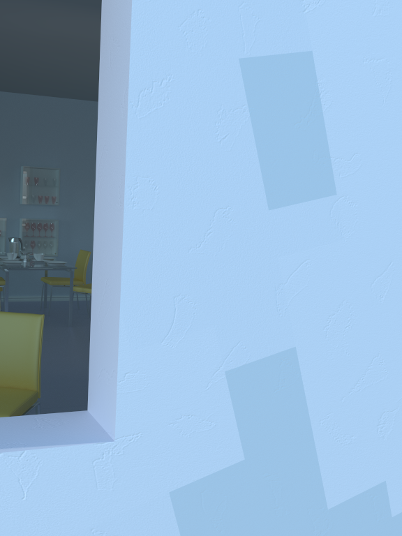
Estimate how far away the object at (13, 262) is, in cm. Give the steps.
Endpoints: (0, 261), (25, 262)
True size ≈ 25.7 cm
Apparent size = √((25 − 0)² + (262 − 261)²) = 25 px
Focal length ≈ 620 px
Depth = focal length × true size ÷ apparent size = 620 × 25.7 ÷ 25 = 637.4 cm
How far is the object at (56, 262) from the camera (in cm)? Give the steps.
Endpoints: (44, 262), (66, 263)
True size ≈ 23.0 cm
Apparent size = √((66 − 44)² + (263 − 262)²) = 22 px
Depth = focal length × true size ÷ apparent size = 620 × 23.0 ÷ 22 = 648.2 cm
